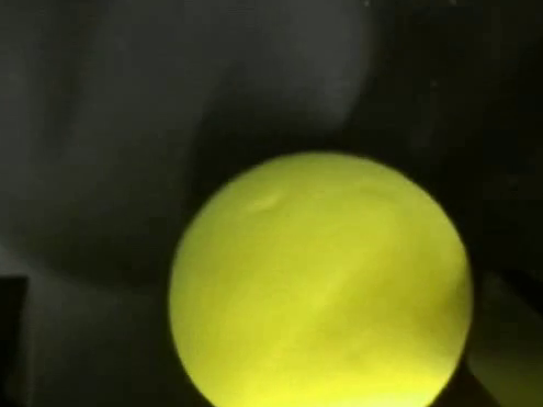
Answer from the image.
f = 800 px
### What's the distance to the smooth yellow ball-shaped fruit at pixel (319, 301) from the camera position (millimeters)? Number only.
144

### Looking at this photo, what's the depth of the surface at (419, 300) (millimeters)? Number only.
149

### What's the camera's distance to the surface at (1, 313) (millimeters)? Number only.
131

### Is the surface at (402, 340) more in the foreground than the surface at (470, 214)? True or false?
True.

